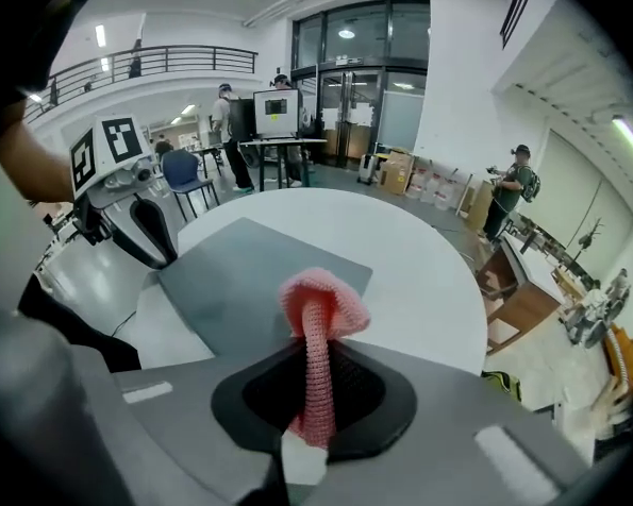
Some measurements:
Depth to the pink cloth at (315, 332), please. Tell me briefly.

About 9 centimetres from the camera.

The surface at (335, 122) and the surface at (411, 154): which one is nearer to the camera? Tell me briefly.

The surface at (411, 154) is in front.

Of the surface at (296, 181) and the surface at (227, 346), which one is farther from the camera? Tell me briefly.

The surface at (296, 181) is the more distant one.

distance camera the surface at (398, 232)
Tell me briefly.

That's 28 centimetres.

